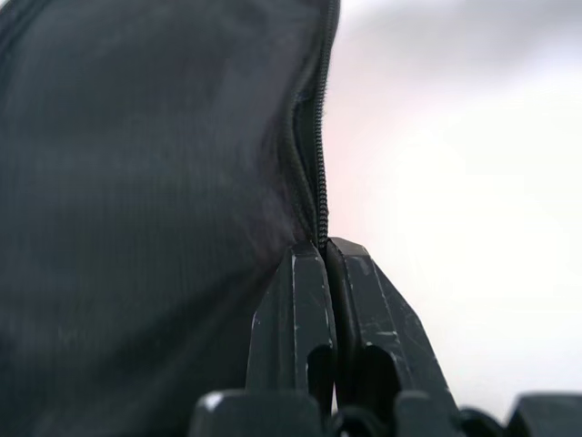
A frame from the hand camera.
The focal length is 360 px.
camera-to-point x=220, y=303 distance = 10.0 cm.
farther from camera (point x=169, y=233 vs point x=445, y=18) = Point x=445, y=18.
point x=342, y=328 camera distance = 6.6 cm.
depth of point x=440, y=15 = 23.0 cm.
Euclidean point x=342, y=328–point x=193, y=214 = 6.6 cm.
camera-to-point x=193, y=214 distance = 11.4 cm.
